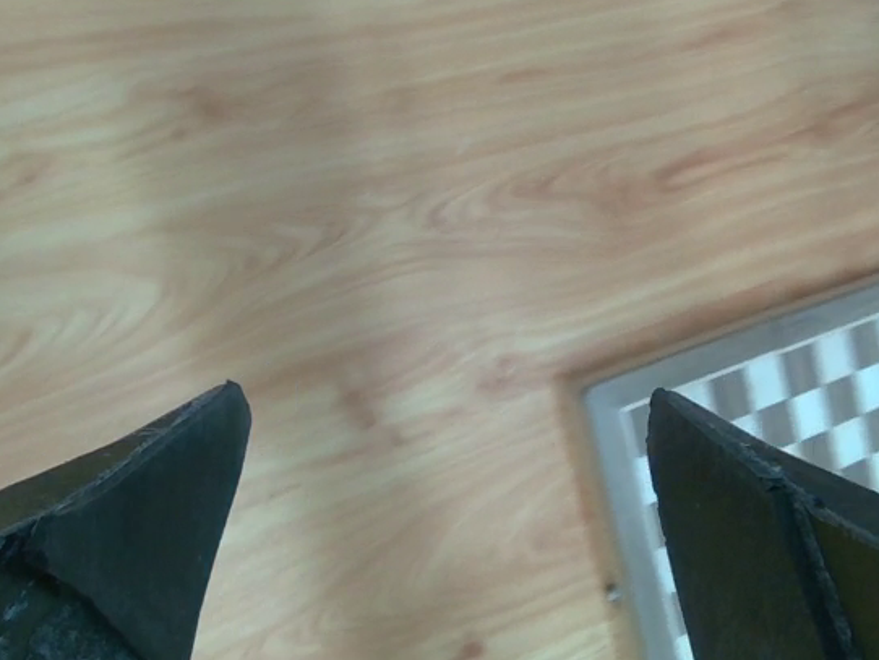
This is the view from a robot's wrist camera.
(1) Give the distance from the end effector fingertips to the chessboard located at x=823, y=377. I need it in mm. Roughly is fine. Leave out the unit.
Solution: 407
